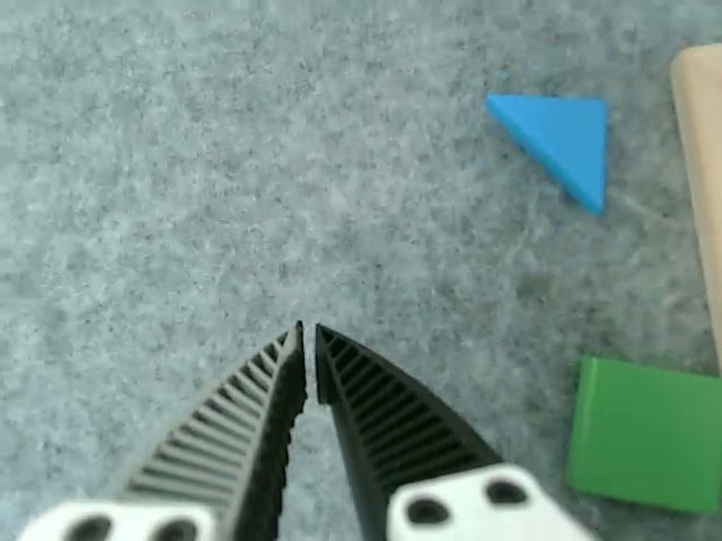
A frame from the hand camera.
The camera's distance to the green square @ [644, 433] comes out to 5.2 inches.
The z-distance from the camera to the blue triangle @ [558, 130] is 5.9 inches.
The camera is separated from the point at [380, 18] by 7.0 inches.
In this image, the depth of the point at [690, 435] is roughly 5.1 inches.
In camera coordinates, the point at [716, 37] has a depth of 6.2 inches.
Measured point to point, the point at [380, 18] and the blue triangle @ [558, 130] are 2.9 inches apart.
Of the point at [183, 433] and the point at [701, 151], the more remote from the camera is the point at [701, 151].
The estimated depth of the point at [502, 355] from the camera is 5.9 inches.
